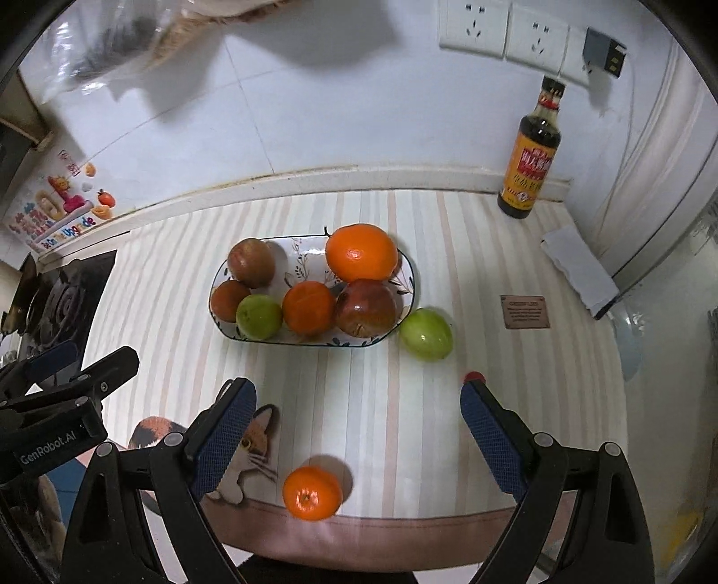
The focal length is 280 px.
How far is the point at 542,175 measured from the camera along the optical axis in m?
0.31

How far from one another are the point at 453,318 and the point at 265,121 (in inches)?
15.20

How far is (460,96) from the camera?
0.28 m

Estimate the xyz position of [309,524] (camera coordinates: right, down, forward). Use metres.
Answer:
(-0.054, 0.249, 0.241)

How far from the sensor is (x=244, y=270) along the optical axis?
1.063 ft

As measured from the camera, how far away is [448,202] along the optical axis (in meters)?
0.42

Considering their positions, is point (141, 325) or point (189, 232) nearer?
point (141, 325)

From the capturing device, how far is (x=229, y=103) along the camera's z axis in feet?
0.96

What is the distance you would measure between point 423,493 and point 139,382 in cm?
43.9

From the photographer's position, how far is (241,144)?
1.198 ft

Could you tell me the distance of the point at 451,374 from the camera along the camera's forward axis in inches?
11.98

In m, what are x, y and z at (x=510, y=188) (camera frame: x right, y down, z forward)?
(0.238, -0.182, 0.356)

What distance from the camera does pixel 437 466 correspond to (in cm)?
26.0

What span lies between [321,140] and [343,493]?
0.48 m

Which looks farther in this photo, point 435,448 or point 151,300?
point 151,300

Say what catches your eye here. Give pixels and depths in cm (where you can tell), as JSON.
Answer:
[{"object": "oval patterned plate", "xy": [295, 251], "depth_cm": 38.4}, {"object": "dark sauce bottle", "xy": [531, 155], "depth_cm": 28.4}, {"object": "small orange", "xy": [313, 493], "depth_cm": 22.1}, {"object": "green apple", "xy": [259, 316], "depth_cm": 29.3}, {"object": "gas hob", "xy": [54, 306]}, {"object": "folded white paper", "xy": [579, 269], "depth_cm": 32.7}]

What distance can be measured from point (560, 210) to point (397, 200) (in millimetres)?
318

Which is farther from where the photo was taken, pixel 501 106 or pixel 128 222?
pixel 128 222
